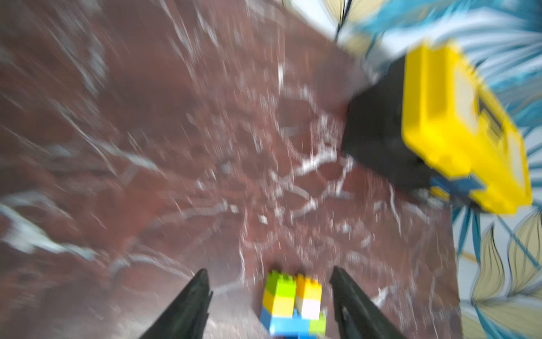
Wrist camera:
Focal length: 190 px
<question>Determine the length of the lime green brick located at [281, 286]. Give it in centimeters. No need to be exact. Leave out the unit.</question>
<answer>4</answer>
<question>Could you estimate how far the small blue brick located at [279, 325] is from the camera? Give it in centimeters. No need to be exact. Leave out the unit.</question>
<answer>25</answer>
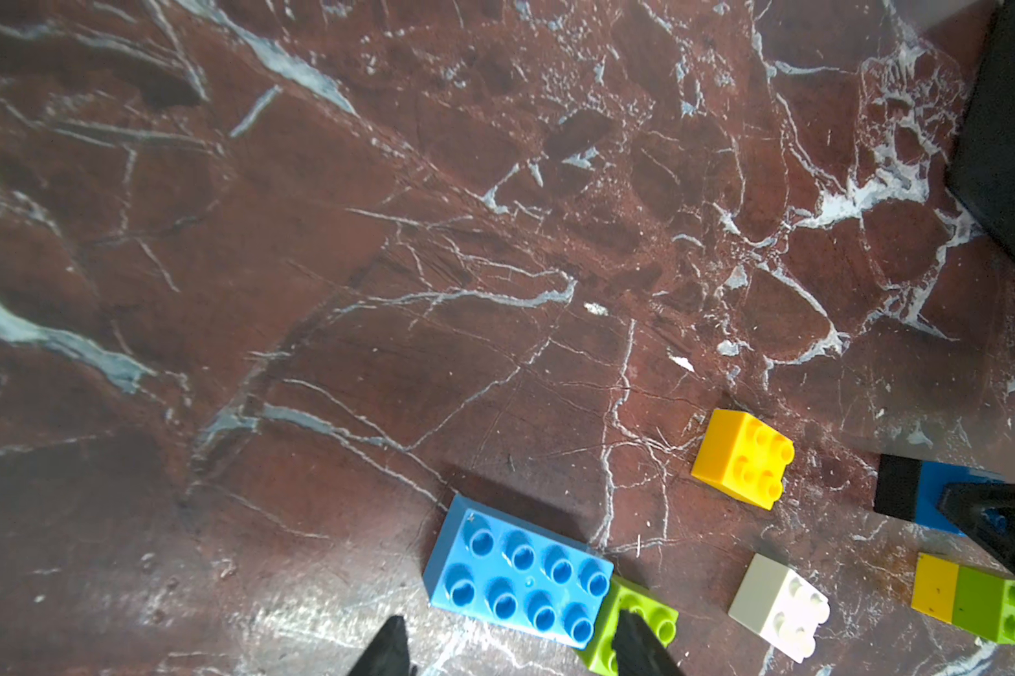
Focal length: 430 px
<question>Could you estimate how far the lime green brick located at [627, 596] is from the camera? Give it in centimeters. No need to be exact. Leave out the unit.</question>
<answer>17</answer>
